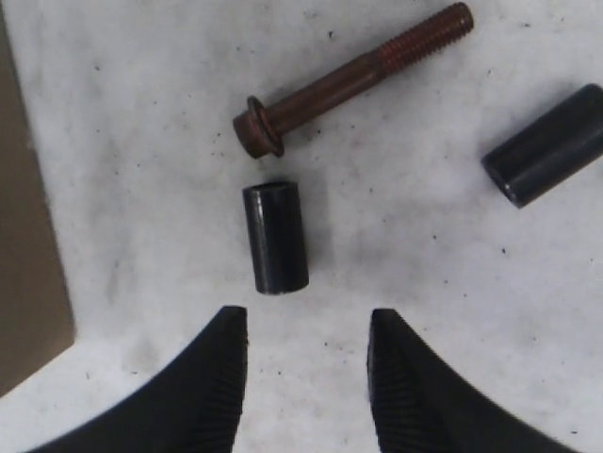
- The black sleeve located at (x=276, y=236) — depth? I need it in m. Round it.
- Around 0.14m.
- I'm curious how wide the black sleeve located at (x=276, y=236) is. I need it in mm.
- roughly 17mm
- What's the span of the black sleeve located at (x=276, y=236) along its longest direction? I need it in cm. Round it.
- 3cm or so.
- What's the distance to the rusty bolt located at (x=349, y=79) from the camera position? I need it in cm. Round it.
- It's 14cm away.
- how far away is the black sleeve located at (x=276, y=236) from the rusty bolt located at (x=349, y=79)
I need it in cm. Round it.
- 5cm or so.
